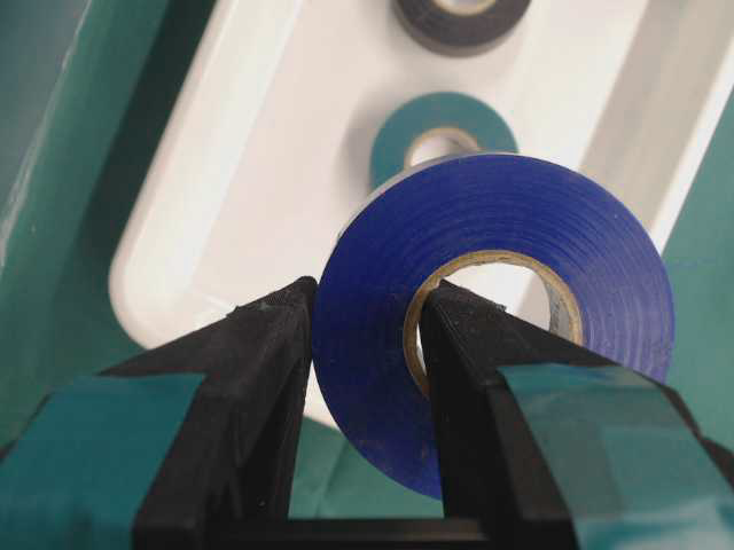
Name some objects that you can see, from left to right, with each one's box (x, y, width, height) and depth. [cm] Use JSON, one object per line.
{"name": "white plastic tray", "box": [110, 0, 624, 347], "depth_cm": 36.5}
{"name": "teal tape roll", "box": [370, 92, 147, 96], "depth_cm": 34.2}

